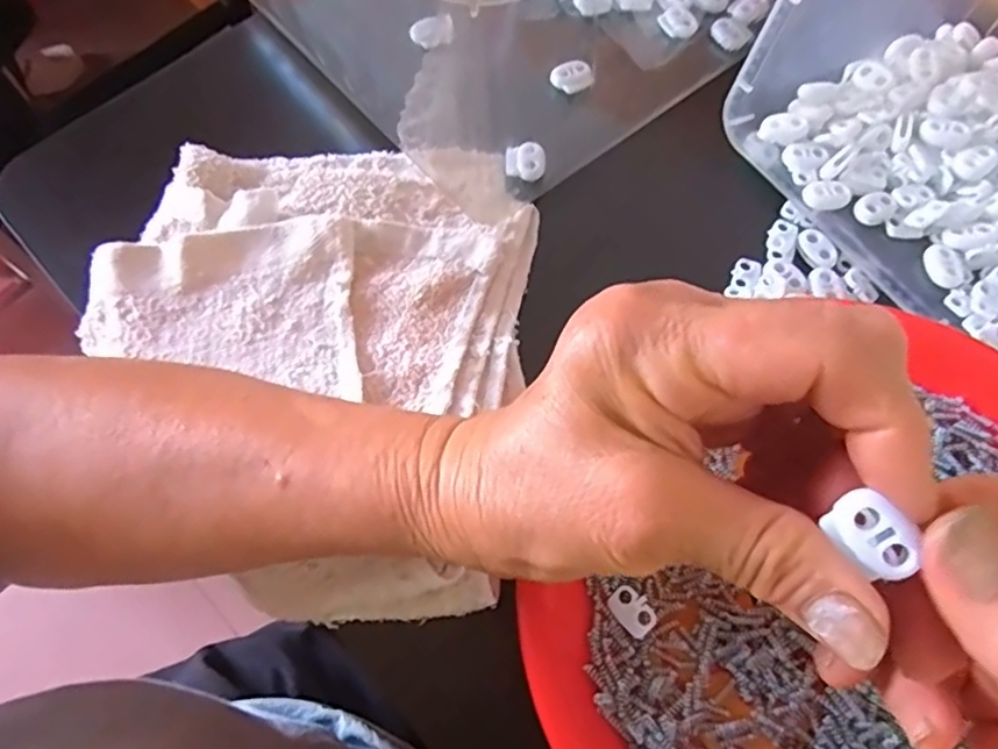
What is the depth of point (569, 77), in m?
0.363
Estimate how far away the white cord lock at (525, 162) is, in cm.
34.1
